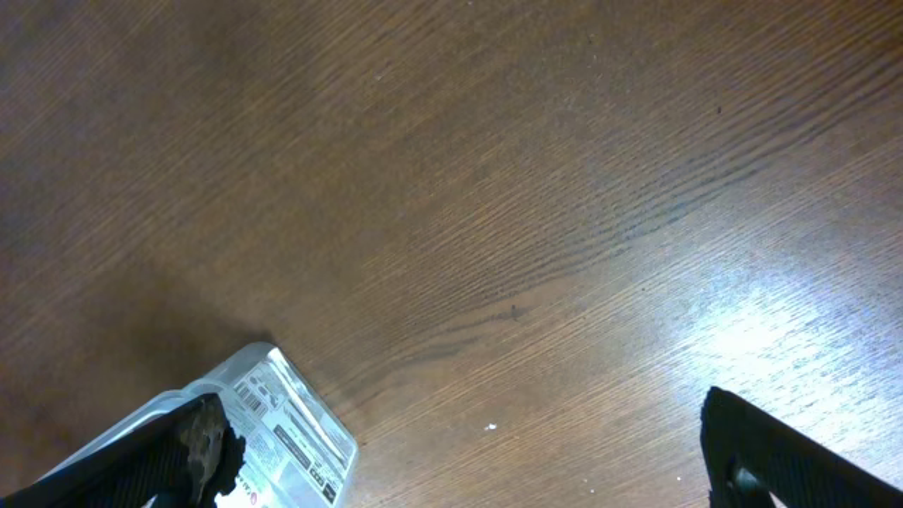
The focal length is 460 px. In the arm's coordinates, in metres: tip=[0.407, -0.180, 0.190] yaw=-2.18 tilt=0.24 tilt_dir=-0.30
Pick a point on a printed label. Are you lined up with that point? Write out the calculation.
Printed label: pixel (289, 425)
Spot straight below the gripper: (472, 245)
Error right in the image: about -0.105 m
Error up in the image: about -0.101 m
Image right, in the arm's axes = (cos(yaw), sin(yaw)) = (cos(-2.18), sin(-2.18)) = (-0.572, -0.820)
Image up, in the arm's axes = (-sin(yaw), cos(yaw)) = (0.820, -0.572)
Move = error right * image right + error up * image up = -0.105 * (-0.572, -0.820) + (-0.101) * (0.820, -0.572) = (-0.023, 0.144) m
New position = tip + move = (0.407, -0.180) + (-0.023, 0.144) = (0.384, -0.036) m
Distance to move = sqrt((-0.023)^2 + 0.144^2) = 0.146 m
Lined up (within 0.02 m)? 0.146 >= 0.02, so no
